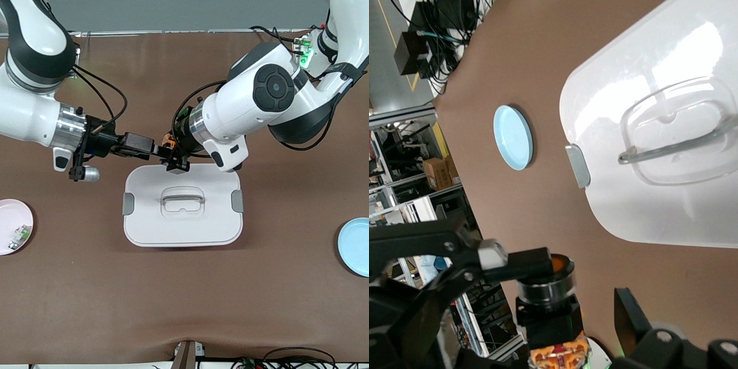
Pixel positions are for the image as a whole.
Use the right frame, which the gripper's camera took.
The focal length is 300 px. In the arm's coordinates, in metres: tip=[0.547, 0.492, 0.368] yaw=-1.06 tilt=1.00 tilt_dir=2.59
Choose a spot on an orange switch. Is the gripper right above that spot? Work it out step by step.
Orange switch: pixel (546, 308)
Spot straight below the gripper: (719, 177)
Error right in the image ≈ -0.010 m
Error up in the image ≈ -0.040 m
Image right, in the arm's axes = (cos(yaw), sin(yaw)) = (cos(-1.06), sin(-1.06)) = (0.489, -0.872)
Image up, in the arm's axes = (-sin(yaw), cos(yaw)) = (0.872, 0.489)
Move = error right × image right + error up × image up = -0.010 × (0.489, -0.872) + (-0.040) × (0.872, 0.489) = (-0.040, -0.011) m
Goal = tip + move = (0.547, 0.492) + (-0.040, -0.011) = (0.507, 0.481) m
Length of the move = √((-0.040)² + (-0.011)²) = 0.041 m
Lined up (within 0.02 m)? 0.041 ≥ 0.02, so no
